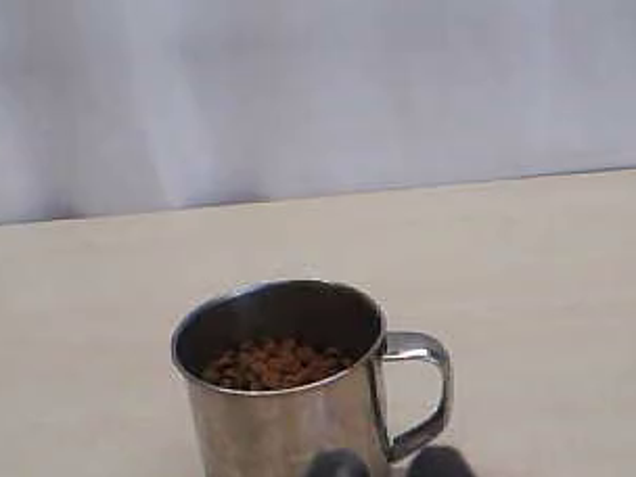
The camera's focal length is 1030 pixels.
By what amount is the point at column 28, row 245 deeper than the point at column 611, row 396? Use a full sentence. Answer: Relative to the camera, the point at column 28, row 245 is deeper than the point at column 611, row 396 by 23.0 centimeters.
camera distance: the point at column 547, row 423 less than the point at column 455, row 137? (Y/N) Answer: Y.
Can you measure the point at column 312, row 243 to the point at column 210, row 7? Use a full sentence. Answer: The vector from the point at column 312, row 243 to the point at column 210, row 7 has a length of 17.0 centimeters.
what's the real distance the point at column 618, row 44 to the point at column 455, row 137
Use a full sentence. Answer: Taking depth into account, the point at column 618, row 44 and the point at column 455, row 137 are 12.7 centimeters apart.
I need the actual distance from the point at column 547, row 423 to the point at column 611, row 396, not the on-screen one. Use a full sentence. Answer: The point at column 547, row 423 and the point at column 611, row 396 sit about 3.9 centimeters from each other.
